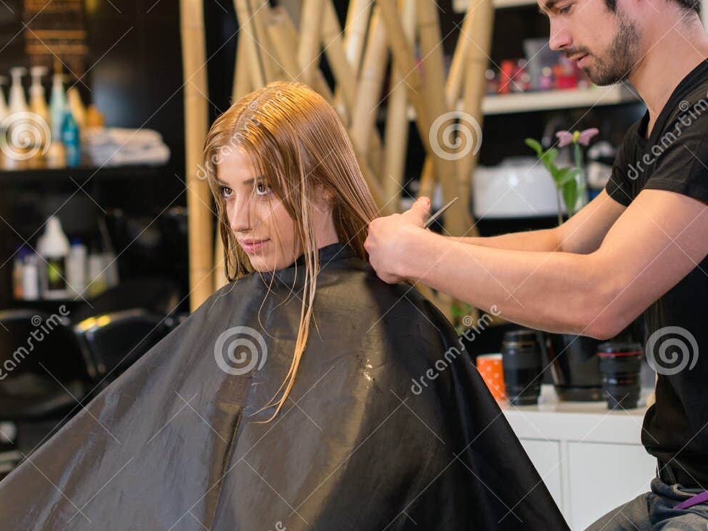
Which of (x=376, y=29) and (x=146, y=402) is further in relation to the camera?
(x=376, y=29)

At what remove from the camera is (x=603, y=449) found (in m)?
2.36

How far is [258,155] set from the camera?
175 cm

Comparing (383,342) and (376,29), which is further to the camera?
(376,29)

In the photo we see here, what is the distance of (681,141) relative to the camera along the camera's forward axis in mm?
1502

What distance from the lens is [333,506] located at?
59.7 inches

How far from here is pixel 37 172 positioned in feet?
14.3

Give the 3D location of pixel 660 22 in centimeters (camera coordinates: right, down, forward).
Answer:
(43, -34, 163)

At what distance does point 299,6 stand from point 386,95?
1022 millimetres

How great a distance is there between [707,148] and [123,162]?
339 cm

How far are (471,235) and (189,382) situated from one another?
259 cm

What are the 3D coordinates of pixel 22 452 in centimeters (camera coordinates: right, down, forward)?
(-124, 70, 436)

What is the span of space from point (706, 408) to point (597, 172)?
2.39 m

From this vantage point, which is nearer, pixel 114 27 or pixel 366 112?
pixel 366 112

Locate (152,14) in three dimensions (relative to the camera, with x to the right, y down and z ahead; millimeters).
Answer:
(-838, -1043, 4835)

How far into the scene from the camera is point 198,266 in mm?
3555

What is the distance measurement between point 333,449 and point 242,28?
212cm

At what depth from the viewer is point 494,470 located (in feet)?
5.44

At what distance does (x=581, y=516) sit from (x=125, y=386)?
3.55 feet

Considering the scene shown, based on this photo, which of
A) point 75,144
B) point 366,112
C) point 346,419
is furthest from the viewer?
point 75,144

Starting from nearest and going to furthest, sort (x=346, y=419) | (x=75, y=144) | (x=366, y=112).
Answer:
1. (x=346, y=419)
2. (x=366, y=112)
3. (x=75, y=144)

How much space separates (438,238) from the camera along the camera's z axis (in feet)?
5.24

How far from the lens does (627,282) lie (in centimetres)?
147
